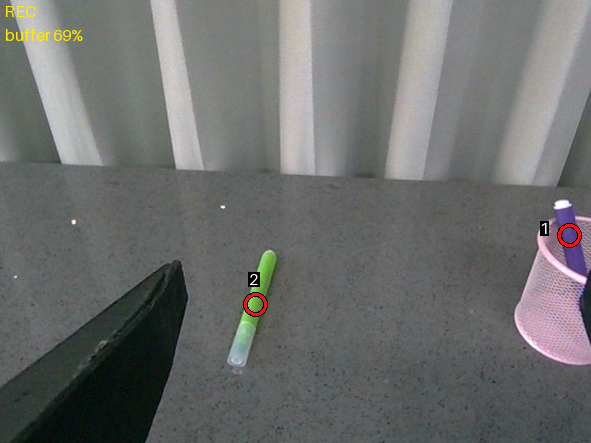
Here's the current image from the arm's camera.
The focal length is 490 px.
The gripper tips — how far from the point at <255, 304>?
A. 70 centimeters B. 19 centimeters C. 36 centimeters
C
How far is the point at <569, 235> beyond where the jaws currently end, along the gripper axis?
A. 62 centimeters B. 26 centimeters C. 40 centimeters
B
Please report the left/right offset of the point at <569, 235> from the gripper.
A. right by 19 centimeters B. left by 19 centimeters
A
